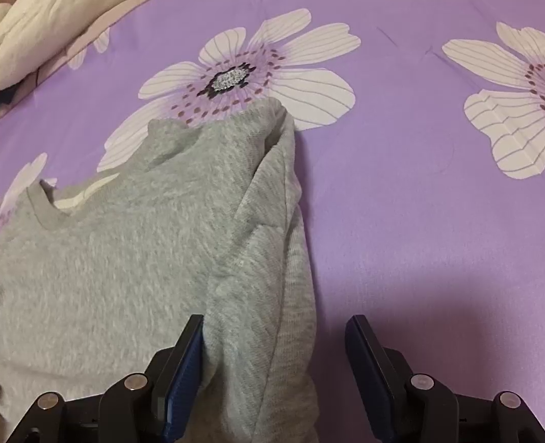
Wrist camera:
Weighing the surface at (x=138, y=427) against the surface at (x=331, y=63) for camera distance, the nearer is the surface at (x=138, y=427).
Measured in 3D, the distance from the surface at (x=266, y=275) to the surface at (x=331, y=63) is 7 in.
Between the surface at (x=68, y=274) and the surface at (x=282, y=291), the one that lies farther from the camera is the surface at (x=68, y=274).
From the lens, the surface at (x=472, y=260) is about 5 in away.
The distance from the camera to the surface at (x=351, y=364) is 4 in.
Along the camera's viewing axis, the surface at (x=266, y=275) is 4 in out.
Going straight from the surface at (x=138, y=427) to the surface at (x=68, y=274) covers 6 in.
The distance separating the surface at (x=351, y=364) and the surface at (x=472, y=260) is roughly 3 in.
